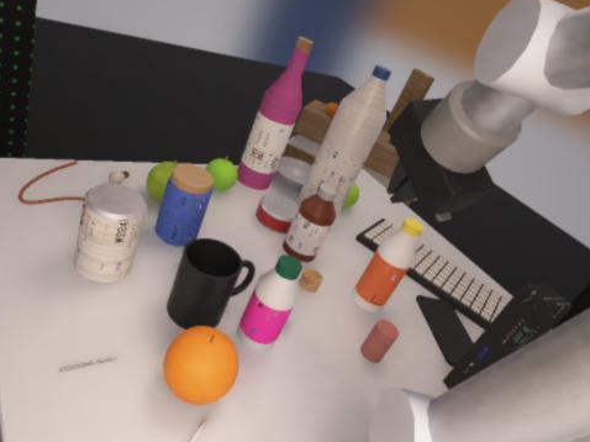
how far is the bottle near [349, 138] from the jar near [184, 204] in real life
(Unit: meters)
The jar near [184, 204] and the bottle near [349, 138] sit about 0.330 m from each other.
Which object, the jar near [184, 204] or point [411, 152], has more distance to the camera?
Between the jar near [184, 204] and point [411, 152], the greater distance from the camera belongs to the jar near [184, 204].
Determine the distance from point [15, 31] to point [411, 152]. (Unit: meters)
The direct distance between point [15, 31] and point [411, 152] works out to 1.747 m.
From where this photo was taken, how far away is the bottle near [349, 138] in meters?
The distance from the camera to the bottle near [349, 138] is 0.809 m.
